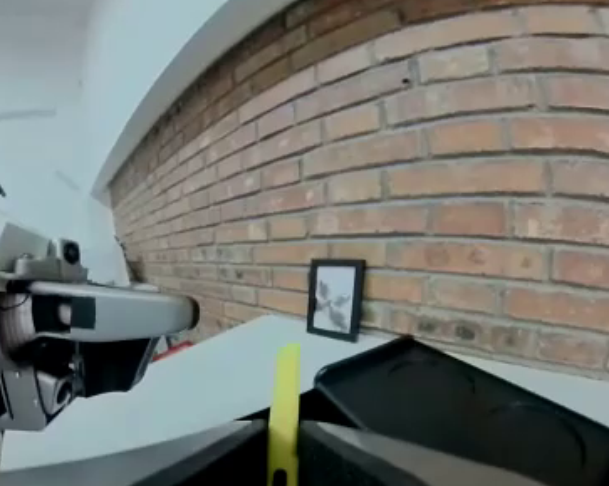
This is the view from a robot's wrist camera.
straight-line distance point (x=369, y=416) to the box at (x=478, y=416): 9 centimeters.
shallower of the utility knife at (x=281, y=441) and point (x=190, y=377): The utility knife at (x=281, y=441).
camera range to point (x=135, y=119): 80 centimeters.
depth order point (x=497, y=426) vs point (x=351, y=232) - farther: Point (x=351, y=232).
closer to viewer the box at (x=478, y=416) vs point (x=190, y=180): The box at (x=478, y=416).
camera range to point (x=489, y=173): 32 centimeters.
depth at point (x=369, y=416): 16 centimeters.
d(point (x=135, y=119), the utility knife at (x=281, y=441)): 107 centimeters.
